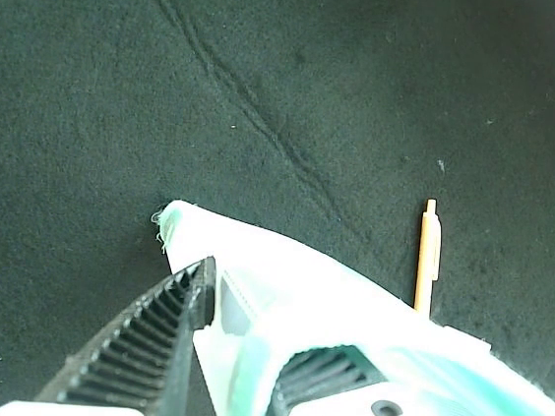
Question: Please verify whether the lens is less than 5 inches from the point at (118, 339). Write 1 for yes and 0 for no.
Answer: 1

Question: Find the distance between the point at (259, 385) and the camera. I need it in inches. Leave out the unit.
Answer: 3.7

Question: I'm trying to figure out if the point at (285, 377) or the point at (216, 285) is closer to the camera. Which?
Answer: point at (285, 377)

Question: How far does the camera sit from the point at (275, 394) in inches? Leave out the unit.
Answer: 3.5

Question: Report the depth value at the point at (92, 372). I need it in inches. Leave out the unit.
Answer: 3.4

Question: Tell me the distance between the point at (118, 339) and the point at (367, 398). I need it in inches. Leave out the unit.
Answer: 2.1

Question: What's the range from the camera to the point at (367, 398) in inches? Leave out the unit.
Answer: 3.1

